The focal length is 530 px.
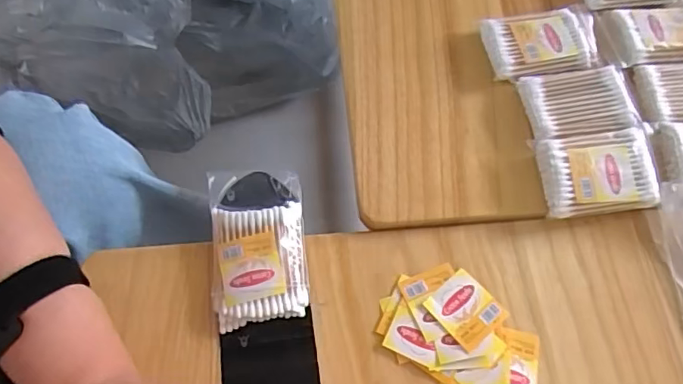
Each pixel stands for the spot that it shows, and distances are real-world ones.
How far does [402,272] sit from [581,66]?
21.2cm

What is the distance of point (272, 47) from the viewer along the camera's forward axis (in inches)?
38.30

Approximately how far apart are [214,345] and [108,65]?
65.2 centimetres

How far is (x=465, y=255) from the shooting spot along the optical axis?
36.6cm

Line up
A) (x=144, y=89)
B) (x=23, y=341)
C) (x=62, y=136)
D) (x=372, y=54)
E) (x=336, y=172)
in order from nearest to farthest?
(x=23, y=341) → (x=62, y=136) → (x=372, y=54) → (x=144, y=89) → (x=336, y=172)

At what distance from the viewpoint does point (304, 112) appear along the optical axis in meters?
0.97

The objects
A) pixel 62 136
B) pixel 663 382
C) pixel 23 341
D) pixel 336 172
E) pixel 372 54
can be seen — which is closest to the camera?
pixel 23 341

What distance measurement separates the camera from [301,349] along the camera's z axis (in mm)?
340

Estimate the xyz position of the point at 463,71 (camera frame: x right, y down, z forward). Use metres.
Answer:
(0.097, -0.095, 0.418)

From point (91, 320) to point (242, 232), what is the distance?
106 mm

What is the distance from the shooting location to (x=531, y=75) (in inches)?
15.94

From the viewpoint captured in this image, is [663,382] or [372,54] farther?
[372,54]

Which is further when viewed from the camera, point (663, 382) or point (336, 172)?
point (336, 172)

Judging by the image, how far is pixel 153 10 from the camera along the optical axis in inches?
36.44

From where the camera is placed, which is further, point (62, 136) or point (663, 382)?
point (62, 136)

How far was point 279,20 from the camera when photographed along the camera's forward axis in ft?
3.49

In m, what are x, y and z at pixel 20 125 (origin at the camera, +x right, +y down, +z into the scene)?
(-0.220, -0.046, 0.362)

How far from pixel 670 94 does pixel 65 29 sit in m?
0.84

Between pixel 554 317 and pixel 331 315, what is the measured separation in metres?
0.15

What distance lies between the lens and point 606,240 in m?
0.37

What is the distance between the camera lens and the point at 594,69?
40.6cm

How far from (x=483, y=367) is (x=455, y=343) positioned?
0.02 m

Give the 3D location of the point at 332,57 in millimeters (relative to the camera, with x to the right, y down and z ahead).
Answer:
(-15, -236, 932)
